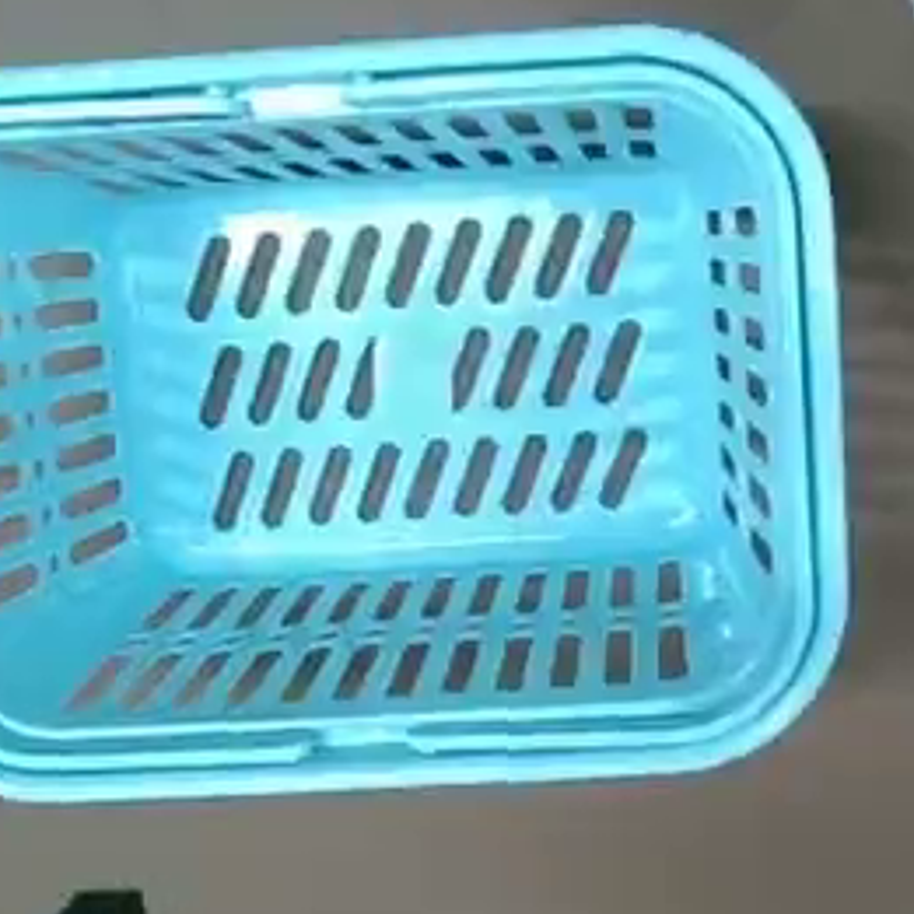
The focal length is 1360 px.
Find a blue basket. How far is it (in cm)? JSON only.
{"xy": [313, 421], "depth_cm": 60.3}
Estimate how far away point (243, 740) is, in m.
0.451
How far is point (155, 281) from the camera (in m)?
0.592
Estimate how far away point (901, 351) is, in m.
0.593
